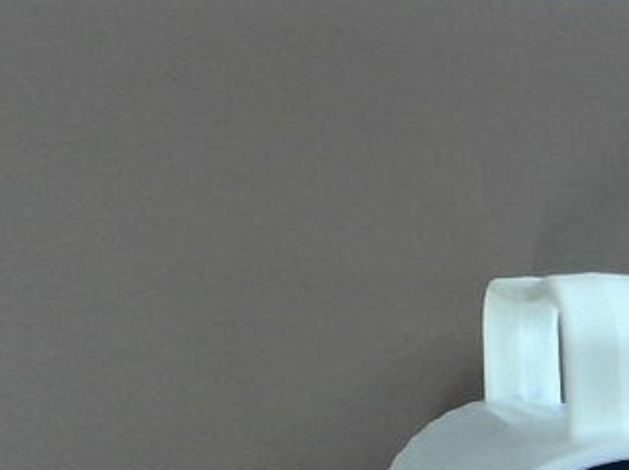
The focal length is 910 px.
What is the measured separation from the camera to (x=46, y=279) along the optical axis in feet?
0.833

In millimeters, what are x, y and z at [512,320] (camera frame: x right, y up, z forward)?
(49, -21, 227)

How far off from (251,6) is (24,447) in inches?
5.38

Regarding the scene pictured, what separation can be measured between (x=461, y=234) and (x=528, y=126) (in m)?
0.035

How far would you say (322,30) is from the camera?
0.247 meters

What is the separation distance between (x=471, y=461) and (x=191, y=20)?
136 millimetres

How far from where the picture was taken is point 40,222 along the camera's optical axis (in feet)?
0.830

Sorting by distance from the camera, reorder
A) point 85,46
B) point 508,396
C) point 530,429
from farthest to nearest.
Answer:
point 85,46 → point 508,396 → point 530,429

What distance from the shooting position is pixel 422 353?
0.823 feet

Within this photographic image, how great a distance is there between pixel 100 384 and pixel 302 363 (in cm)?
5.6

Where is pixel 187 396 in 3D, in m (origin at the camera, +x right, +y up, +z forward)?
(-0.035, -0.044, 0.254)

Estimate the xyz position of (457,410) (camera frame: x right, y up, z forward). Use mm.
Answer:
(38, -46, 243)

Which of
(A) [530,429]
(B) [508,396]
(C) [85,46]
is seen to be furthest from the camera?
(C) [85,46]

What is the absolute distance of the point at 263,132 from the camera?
0.818ft

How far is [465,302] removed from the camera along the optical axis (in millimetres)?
249

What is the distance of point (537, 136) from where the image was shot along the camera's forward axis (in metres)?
0.246

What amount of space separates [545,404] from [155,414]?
4.17 inches

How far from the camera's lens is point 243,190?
0.250 meters

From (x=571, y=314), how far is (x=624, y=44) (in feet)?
0.301

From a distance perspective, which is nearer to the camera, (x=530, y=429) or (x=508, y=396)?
(x=530, y=429)

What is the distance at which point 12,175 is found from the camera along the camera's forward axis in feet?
0.829

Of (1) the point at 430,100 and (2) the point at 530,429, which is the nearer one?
(2) the point at 530,429

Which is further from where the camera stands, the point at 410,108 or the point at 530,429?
the point at 410,108
